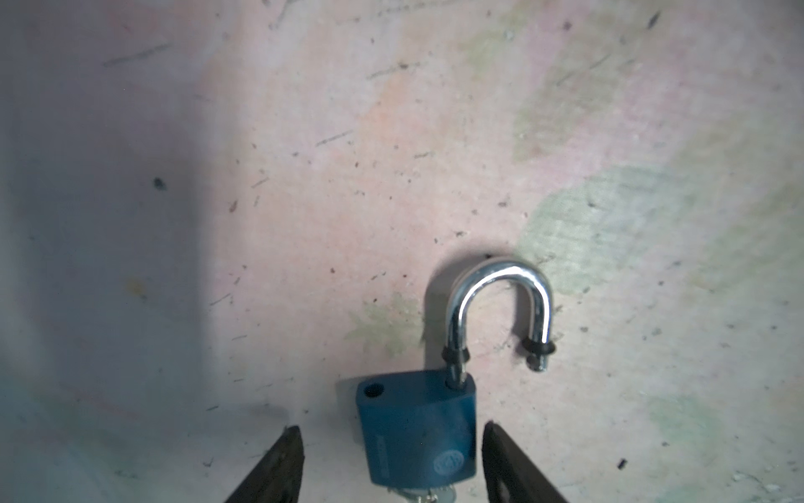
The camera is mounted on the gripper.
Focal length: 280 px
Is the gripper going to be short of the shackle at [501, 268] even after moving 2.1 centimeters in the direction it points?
No
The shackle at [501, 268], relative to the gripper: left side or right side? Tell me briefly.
Measured against the claw, the shackle at [501, 268] lies right.
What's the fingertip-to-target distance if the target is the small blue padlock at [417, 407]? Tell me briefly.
The small blue padlock at [417, 407] sits 0.019 meters from the gripper's fingertips.
